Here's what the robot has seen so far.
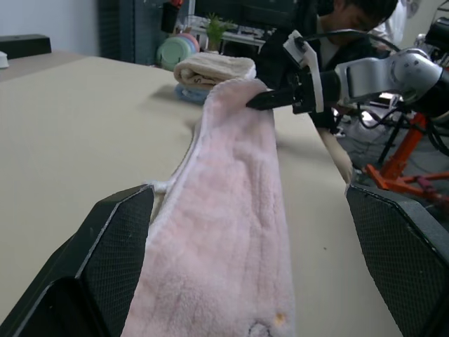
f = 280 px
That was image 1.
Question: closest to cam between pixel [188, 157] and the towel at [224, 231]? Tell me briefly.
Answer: Closer: the towel at [224, 231]

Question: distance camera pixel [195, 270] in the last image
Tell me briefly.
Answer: About 20.0 centimetres.

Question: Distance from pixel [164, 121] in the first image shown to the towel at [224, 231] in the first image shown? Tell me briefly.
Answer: Around 27.3 centimetres, point to point.

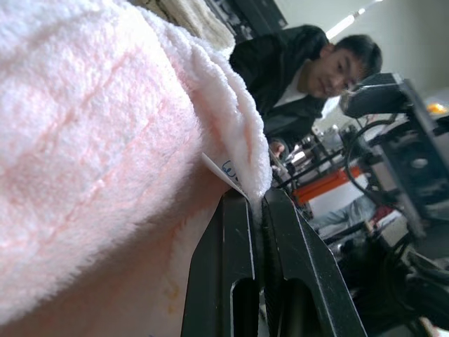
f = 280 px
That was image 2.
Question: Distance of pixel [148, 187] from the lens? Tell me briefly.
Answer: Maybe 7.8 centimetres.

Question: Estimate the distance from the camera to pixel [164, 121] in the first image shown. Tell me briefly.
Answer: Somewhere near 45.8 centimetres.

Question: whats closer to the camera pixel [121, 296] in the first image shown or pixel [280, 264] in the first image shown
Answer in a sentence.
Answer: The nearer one is pixel [121, 296] in the first image shown.

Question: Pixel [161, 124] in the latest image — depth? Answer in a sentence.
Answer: It's 7.4 centimetres away.

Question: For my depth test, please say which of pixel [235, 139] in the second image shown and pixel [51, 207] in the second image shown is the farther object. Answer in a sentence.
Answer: I think pixel [235, 139] in the second image shown.

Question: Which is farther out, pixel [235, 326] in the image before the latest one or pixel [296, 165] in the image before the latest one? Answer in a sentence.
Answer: That would be pixel [296, 165] in the image before the latest one.

